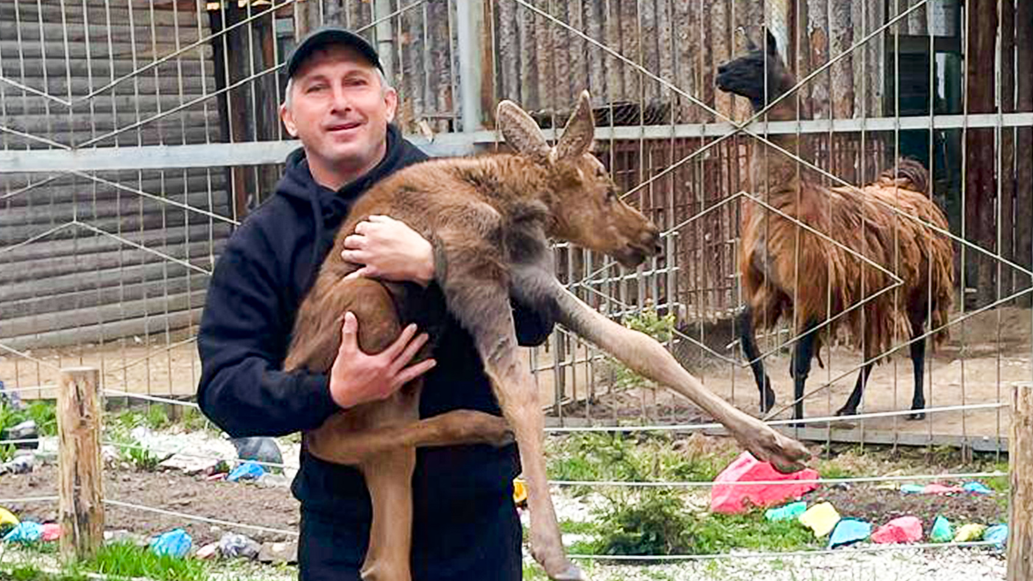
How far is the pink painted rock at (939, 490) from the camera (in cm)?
812.5
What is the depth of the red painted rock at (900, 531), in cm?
721.5
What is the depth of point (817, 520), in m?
7.531
